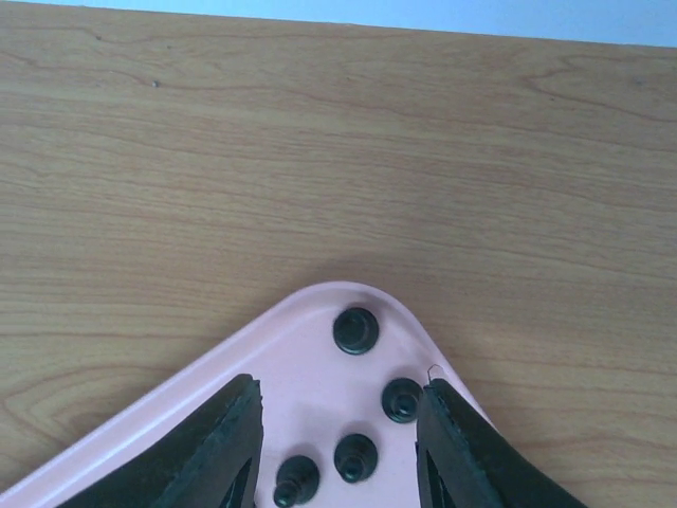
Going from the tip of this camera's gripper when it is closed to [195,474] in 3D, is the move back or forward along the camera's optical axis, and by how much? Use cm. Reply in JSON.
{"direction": "back", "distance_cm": 4.0}

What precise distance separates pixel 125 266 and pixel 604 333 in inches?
7.65

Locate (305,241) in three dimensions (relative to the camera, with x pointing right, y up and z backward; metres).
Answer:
(-0.014, 0.005, -0.173)

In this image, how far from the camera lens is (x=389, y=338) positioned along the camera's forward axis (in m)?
0.154

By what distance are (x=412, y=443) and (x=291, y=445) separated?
44 millimetres

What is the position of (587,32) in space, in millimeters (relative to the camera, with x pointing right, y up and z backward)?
(106, 94, -175)

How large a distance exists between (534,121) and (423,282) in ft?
0.274

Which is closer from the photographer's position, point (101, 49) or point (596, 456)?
point (596, 456)

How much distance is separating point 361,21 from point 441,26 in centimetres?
3.8

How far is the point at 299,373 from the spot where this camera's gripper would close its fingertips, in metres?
0.064

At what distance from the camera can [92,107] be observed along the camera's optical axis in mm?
204

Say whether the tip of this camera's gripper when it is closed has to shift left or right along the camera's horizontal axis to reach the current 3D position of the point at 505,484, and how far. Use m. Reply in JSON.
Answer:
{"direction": "right", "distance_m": 0.020}

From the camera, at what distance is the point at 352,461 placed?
0.140m

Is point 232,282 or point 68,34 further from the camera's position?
point 68,34

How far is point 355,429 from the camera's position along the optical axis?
0.489ft

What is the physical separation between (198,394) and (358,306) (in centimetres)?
7.0

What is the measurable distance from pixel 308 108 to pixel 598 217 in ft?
0.424

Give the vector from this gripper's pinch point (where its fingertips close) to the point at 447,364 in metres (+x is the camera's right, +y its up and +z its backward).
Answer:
(0.036, -0.004, -0.046)

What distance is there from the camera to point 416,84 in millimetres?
184

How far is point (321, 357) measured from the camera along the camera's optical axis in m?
0.156

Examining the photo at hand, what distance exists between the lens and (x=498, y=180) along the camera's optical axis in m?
0.169

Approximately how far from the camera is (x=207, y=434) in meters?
0.062

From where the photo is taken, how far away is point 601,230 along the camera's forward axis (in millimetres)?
159

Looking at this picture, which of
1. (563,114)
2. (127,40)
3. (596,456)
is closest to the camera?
(596,456)

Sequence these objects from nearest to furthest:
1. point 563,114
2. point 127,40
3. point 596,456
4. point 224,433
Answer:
point 224,433 → point 596,456 → point 563,114 → point 127,40

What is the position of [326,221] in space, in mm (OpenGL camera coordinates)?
(-5, 13, -174)

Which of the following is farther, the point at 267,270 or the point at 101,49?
the point at 101,49
